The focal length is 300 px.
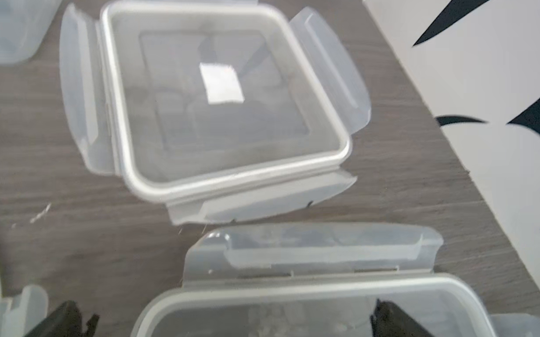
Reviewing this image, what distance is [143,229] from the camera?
15.9cm

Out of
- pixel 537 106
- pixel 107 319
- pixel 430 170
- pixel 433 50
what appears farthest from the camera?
pixel 433 50

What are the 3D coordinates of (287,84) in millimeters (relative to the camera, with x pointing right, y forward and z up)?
(13, 249, 67)

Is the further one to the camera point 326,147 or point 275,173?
point 326,147

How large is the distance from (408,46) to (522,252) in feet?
0.81

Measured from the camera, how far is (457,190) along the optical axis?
262mm

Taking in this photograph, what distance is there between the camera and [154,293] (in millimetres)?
148

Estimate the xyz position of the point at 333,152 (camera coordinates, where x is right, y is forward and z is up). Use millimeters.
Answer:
(45, 222, 12)

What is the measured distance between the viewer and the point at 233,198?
178mm

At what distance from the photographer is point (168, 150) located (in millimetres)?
181

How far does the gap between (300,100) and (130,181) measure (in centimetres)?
14.6

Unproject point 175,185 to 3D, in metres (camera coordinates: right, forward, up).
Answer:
(-0.056, 0.169, -0.009)

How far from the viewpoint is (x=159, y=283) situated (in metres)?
0.15

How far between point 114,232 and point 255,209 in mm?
79

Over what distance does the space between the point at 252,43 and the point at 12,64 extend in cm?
18.3

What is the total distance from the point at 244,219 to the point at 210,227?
2.1cm

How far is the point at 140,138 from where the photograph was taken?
0.591 ft

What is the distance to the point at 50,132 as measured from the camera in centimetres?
16.5

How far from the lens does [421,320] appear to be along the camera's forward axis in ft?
0.60

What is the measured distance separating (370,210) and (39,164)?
0.21 m

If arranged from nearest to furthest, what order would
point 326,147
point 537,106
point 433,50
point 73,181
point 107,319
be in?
point 107,319 < point 73,181 < point 326,147 < point 537,106 < point 433,50

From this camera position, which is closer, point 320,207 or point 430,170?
point 320,207

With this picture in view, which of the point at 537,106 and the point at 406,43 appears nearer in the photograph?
the point at 537,106
